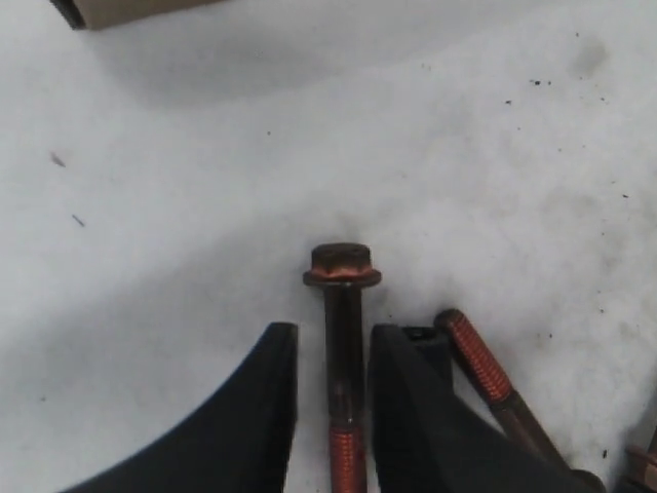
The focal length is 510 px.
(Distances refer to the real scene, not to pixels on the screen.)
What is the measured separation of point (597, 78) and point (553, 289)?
6.9cm

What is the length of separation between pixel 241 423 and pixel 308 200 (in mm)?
75

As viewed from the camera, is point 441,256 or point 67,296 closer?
point 67,296

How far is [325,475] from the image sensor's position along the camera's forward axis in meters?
0.140

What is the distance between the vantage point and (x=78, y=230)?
0.126 m

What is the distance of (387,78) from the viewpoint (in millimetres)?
147

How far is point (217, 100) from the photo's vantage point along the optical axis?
0.135 metres

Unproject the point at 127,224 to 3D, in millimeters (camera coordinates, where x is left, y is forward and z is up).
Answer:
(51, 129, 0)

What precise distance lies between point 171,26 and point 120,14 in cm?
1.4

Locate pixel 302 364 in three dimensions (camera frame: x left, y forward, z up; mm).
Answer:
(7, 139, -38)

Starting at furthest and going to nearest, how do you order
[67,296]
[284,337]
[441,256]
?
[441,256] → [67,296] → [284,337]

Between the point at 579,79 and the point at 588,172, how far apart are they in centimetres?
3.0

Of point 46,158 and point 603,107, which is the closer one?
point 46,158

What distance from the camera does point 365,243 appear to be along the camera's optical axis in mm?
144

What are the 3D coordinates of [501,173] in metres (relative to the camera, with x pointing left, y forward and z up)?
(-0.052, 0.155, 0.016)

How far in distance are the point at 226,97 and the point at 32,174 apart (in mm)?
51

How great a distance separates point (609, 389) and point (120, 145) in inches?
6.43

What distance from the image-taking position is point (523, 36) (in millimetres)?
158

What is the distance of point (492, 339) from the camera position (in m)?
0.153

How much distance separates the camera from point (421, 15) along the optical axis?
5.91 inches

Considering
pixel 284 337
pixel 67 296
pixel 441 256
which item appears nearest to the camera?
pixel 284 337

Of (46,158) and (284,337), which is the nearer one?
(284,337)

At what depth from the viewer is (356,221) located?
143mm
